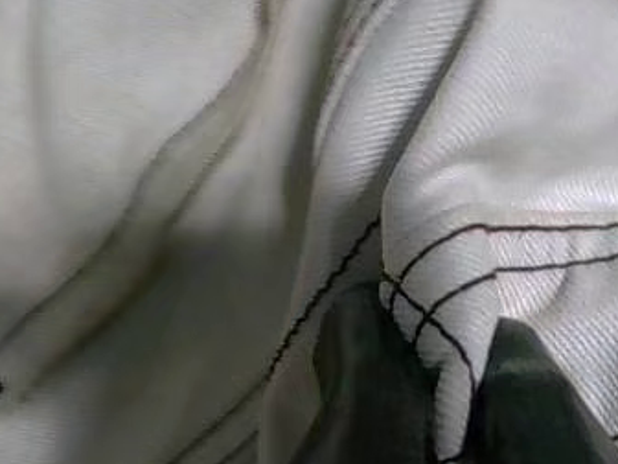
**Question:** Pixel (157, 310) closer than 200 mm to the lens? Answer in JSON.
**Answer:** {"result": true}

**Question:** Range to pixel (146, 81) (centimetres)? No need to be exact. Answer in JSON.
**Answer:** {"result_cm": 13}

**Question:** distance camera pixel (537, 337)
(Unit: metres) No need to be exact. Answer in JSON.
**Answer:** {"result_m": 0.08}

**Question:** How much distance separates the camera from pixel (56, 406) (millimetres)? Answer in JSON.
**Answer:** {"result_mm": 127}

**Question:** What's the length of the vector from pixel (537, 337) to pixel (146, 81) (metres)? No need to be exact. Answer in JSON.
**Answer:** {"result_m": 0.08}

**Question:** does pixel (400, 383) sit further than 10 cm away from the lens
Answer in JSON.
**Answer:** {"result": false}

